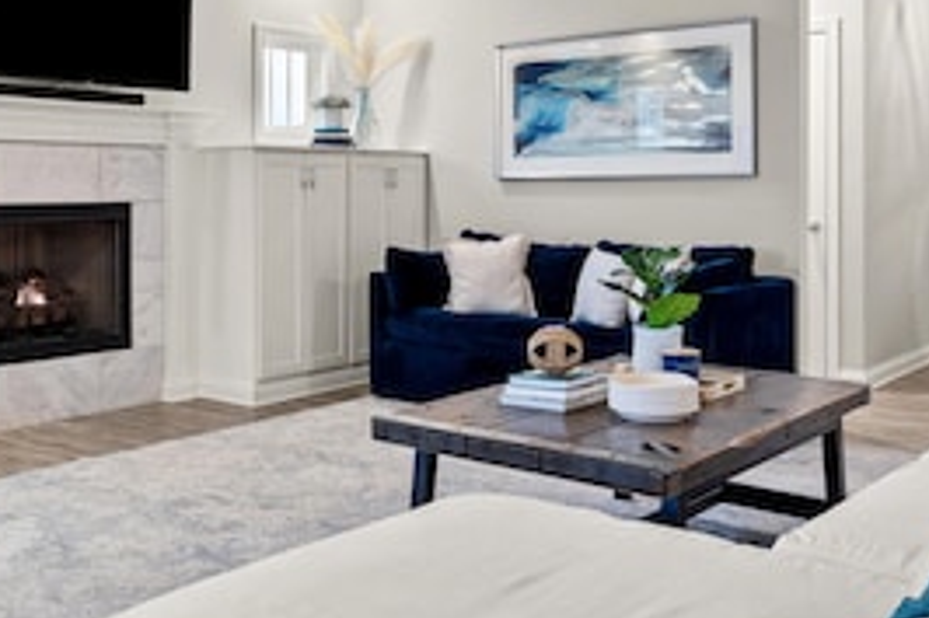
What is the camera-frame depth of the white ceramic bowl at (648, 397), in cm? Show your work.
Opposite edges: (606, 396), (700, 399)
Real span across the line of sight: about 26.0 cm
Span in pixels = sqrt((700 - 606)^2 + (399 - 396)^2) = 94 px
Focal length: about 1180 px
Distance = focal length * real span / span in pixels = 1180 * 26.0 / 94 = 326.4 cm
